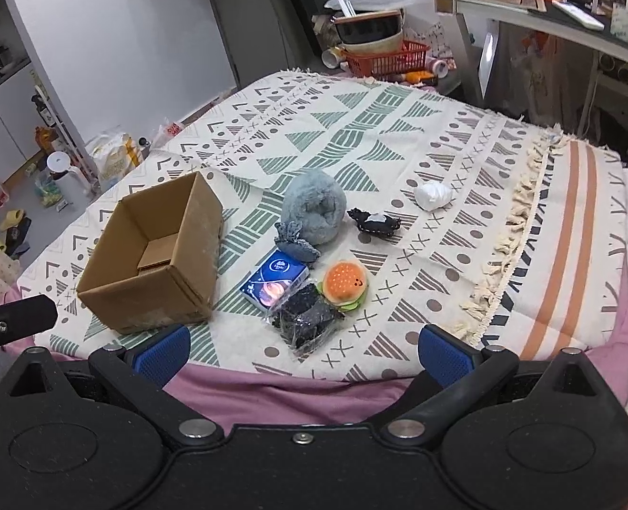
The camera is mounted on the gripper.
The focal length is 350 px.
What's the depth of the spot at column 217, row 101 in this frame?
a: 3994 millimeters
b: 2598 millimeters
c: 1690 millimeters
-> c
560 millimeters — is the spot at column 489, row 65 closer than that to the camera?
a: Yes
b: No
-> b
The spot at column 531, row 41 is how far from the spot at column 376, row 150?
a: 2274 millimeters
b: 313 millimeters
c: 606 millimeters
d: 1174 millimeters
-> c
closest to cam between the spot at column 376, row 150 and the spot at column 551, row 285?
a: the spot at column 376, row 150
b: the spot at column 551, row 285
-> b
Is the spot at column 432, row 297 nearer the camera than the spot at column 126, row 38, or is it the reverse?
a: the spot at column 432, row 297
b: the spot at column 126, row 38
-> a
